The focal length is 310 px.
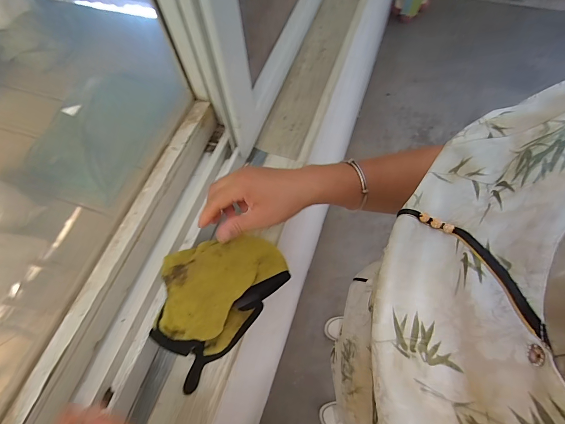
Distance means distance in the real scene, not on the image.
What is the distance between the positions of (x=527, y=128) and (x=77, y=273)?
2813 mm

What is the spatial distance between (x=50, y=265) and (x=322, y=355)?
2077mm

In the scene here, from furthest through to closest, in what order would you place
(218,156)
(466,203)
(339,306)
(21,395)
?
(339,306) → (218,156) → (21,395) → (466,203)

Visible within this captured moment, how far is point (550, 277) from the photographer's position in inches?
7.33

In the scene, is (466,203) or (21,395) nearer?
(466,203)

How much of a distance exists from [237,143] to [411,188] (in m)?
0.250

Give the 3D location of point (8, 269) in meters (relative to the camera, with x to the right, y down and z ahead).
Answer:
(-1.884, 0.398, 2.150)

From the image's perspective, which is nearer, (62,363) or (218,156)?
(62,363)

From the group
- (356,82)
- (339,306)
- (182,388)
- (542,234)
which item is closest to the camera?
(542,234)

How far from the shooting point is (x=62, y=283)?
2.287 metres

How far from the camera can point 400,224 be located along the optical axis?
275 mm

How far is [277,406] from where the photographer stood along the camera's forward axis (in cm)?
119.5

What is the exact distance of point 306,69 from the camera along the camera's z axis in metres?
0.610

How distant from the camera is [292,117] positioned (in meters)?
0.567

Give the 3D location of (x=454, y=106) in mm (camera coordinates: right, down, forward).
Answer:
(987, -605, 1789)

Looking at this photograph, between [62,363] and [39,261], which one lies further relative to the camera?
[39,261]

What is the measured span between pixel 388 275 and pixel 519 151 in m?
0.146

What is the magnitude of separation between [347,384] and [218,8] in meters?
0.442

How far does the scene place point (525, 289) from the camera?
0.634ft

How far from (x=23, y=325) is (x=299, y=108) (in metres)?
2.573

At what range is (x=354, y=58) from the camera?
152.3 centimetres

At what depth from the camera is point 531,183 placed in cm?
21.9

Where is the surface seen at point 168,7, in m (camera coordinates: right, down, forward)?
(-0.125, -0.224, 0.343)
